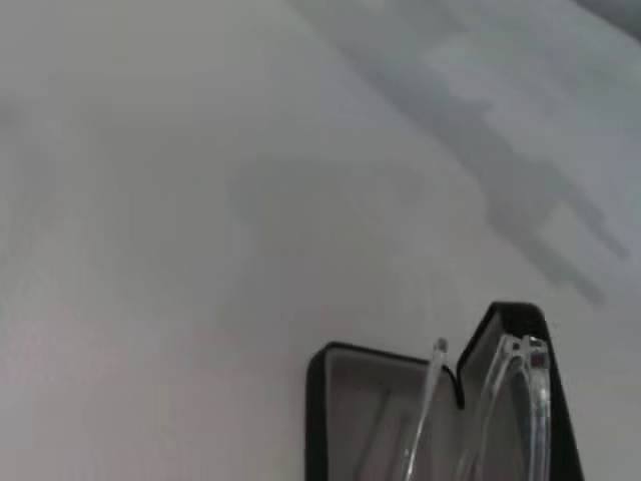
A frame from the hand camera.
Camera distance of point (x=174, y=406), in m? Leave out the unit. 0.215
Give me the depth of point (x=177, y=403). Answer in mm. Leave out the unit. 216
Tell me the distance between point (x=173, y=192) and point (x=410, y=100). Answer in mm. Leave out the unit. 189
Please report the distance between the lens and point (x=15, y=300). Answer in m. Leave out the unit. 0.208
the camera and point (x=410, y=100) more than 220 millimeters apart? yes
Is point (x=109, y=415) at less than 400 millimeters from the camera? yes
